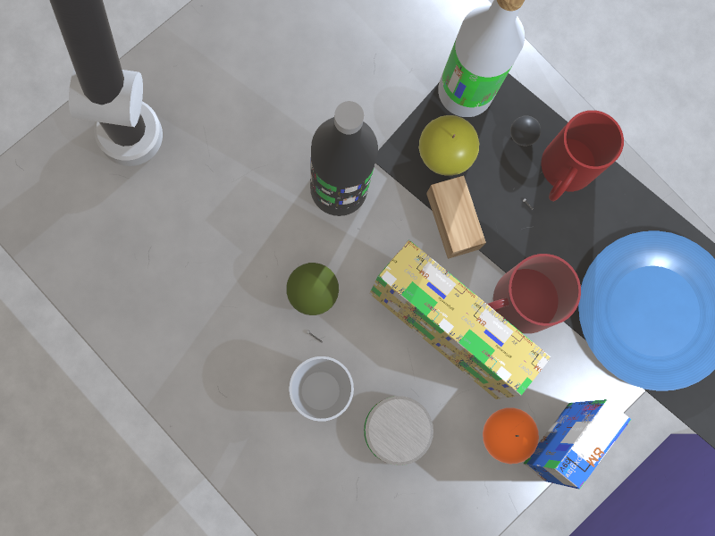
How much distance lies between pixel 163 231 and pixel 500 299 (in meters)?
0.443

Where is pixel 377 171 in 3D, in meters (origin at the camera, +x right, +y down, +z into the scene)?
(0.027, -0.129, 1.276)

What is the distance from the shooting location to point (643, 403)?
213.3cm

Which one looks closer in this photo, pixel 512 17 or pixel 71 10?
pixel 71 10

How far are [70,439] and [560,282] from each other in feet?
4.116

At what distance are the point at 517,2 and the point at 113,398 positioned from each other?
4.577ft

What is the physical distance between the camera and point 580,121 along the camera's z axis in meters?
1.218

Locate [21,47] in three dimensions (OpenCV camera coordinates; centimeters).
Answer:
(-76.6, -50.3, 219.0)

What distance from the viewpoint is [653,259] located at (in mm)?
1266

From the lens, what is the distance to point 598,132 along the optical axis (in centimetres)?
123.4

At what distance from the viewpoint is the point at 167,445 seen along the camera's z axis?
2.063 metres

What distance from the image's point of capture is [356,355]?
123.5 centimetres

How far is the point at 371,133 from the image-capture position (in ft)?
3.532

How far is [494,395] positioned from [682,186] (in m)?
1.213

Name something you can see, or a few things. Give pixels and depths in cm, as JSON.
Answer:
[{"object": "block", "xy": [456, 217], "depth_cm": 122.0}, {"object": "mug", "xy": [587, 146], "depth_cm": 128.9}]

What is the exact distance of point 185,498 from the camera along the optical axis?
2.047 meters

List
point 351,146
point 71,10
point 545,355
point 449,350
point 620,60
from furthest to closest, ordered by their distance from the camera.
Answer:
point 620,60
point 449,350
point 545,355
point 351,146
point 71,10

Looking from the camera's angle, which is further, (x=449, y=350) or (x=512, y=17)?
(x=449, y=350)
